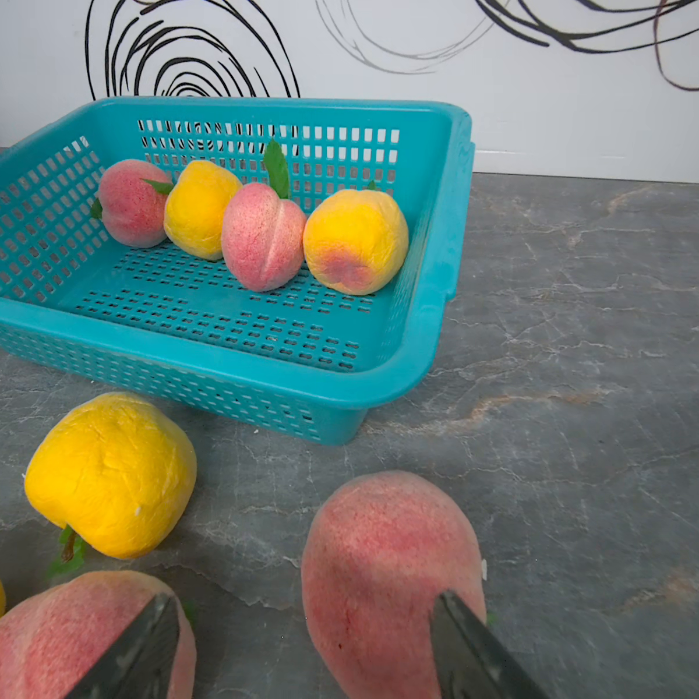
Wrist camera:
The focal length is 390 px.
Question: To remove the part of the teal basket @ [54, 282] from the shot by discarding one half, right or left, which half goes?
Options: left | right
Answer: left

Question: If the two vertical halves of the frame changed places, would the part of the teal basket @ [54, 282] be found to the left of the centre line?
Options: no | yes
Answer: no

